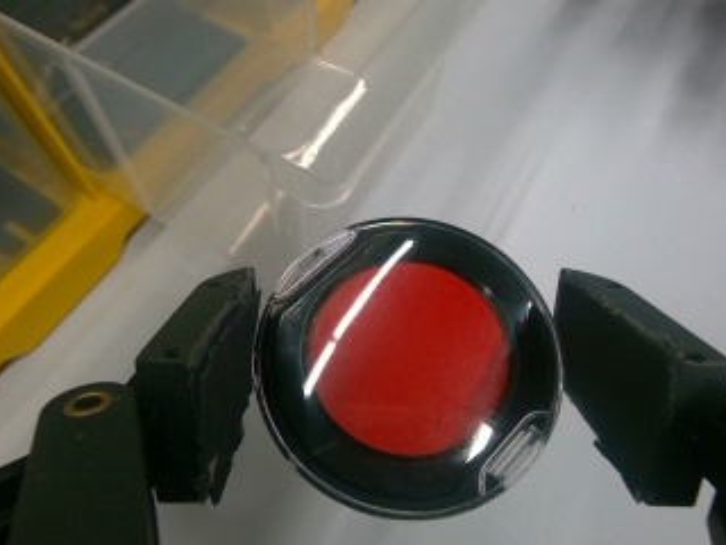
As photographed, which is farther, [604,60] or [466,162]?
[604,60]

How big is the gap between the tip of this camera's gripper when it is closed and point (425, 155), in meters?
0.15

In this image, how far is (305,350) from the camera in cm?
8.7

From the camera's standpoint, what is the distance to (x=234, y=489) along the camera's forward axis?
0.17m

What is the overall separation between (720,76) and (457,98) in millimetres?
162

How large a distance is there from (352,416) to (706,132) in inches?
11.10

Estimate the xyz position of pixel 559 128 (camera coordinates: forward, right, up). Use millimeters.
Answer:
(264, 106, 78)

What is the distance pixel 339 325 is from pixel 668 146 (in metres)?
0.25

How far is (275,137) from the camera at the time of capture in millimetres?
252

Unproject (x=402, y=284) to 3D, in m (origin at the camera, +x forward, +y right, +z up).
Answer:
(0.091, 0.007, -0.002)

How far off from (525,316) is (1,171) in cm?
17.4

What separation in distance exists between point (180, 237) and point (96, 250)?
0.04 m

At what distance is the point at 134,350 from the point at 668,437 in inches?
7.21

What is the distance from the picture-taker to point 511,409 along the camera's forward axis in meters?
0.08

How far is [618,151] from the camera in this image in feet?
0.85

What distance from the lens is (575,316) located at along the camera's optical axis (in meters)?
0.09

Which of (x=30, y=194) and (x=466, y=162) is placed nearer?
(x=30, y=194)

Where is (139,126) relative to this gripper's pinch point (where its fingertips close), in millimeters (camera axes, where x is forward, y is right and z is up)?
(20, -70, 47)

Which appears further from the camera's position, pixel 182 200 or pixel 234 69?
pixel 234 69

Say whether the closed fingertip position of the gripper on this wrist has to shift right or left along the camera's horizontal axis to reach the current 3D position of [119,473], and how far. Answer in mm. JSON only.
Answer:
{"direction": "left", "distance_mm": 36}

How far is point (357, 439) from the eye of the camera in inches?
3.20

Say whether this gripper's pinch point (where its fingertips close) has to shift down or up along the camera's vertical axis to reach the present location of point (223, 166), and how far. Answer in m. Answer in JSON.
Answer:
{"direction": "up", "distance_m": 0.036}

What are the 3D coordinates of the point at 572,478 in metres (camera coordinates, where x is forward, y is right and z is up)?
(0.179, 0.077, -0.075)

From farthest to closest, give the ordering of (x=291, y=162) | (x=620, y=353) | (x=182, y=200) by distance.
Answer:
(x=291, y=162) > (x=182, y=200) > (x=620, y=353)

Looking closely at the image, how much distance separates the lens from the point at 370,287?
9.1 cm

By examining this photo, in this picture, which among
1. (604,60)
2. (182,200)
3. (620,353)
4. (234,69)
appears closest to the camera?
(620,353)

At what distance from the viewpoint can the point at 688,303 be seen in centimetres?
21.6
